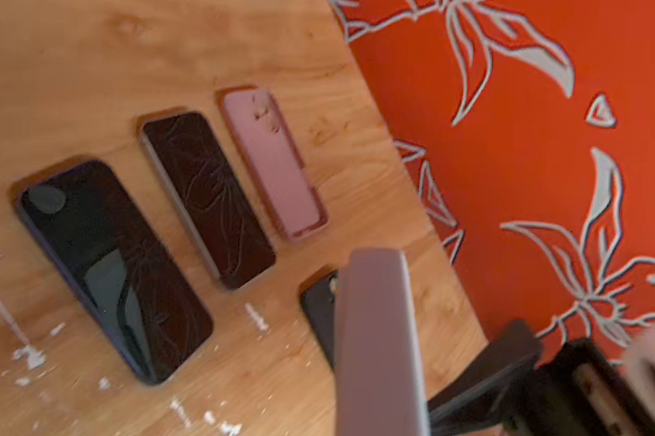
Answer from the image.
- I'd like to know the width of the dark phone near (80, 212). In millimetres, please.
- Roughly 67 millimetres.
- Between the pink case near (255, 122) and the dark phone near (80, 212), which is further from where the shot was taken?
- The pink case is further away.
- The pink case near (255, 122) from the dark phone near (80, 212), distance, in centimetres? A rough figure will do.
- Straight line: 22 centimetres.
